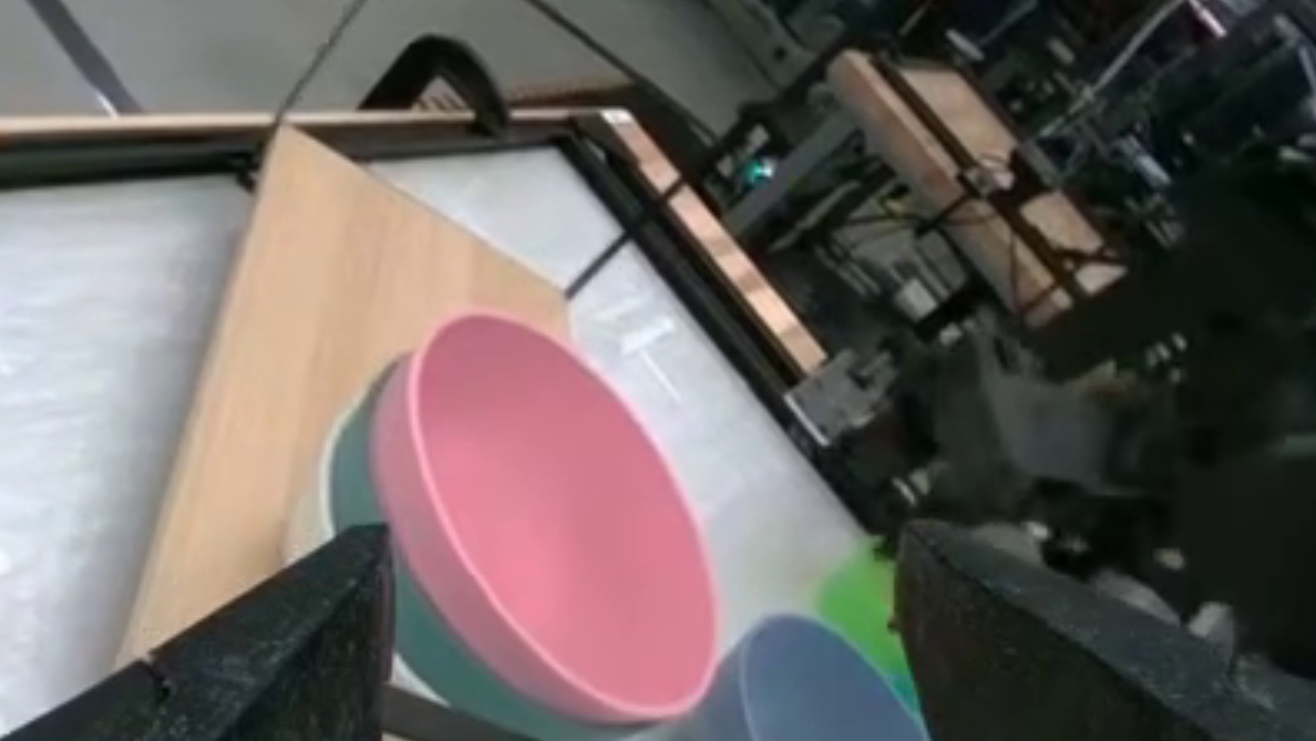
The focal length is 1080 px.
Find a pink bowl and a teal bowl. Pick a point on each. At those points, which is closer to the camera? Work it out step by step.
Pink bowl: at (530, 493), depth ~ 39.6 cm
Teal bowl: at (443, 662), depth ~ 30.8 cm
Compare the depths: 30.8 < 39.6
Answer: teal bowl
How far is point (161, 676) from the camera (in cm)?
7.2
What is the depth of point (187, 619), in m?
0.36
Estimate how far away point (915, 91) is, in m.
2.27
